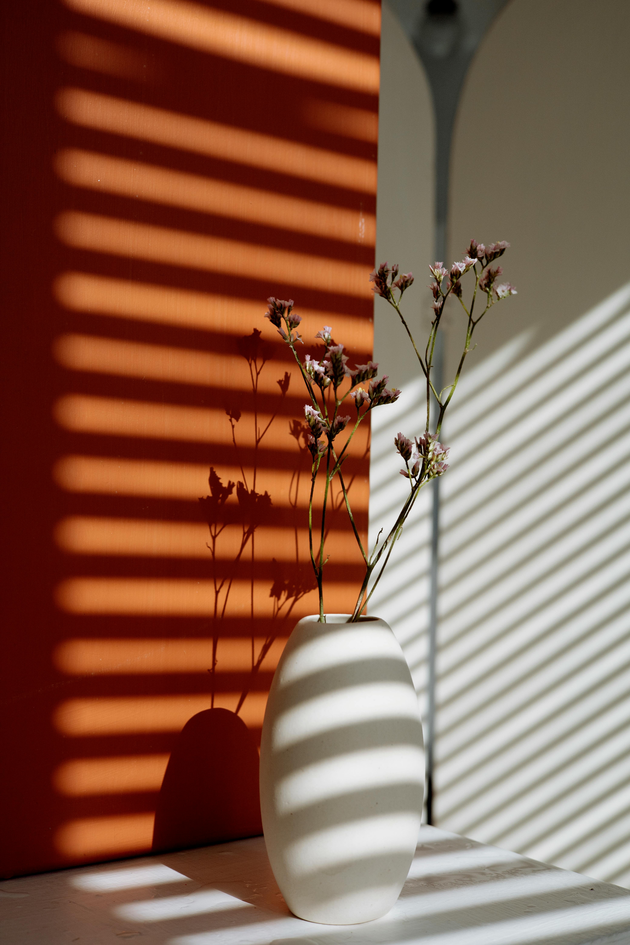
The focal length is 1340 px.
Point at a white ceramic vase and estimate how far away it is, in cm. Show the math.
Position in the image: (342, 770)
Edges: (339, 923), (342, 614)
Apparent span = √((342 - 339)² + (923 - 614)²) = 309 px
Actual span ≈ 19.5 cm
Depth = focal length × actual span / apparent span = 1340 × 19.5 / 309 = 84.6 cm
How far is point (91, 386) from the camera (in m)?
0.942
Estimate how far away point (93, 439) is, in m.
0.944
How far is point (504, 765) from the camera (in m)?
1.250
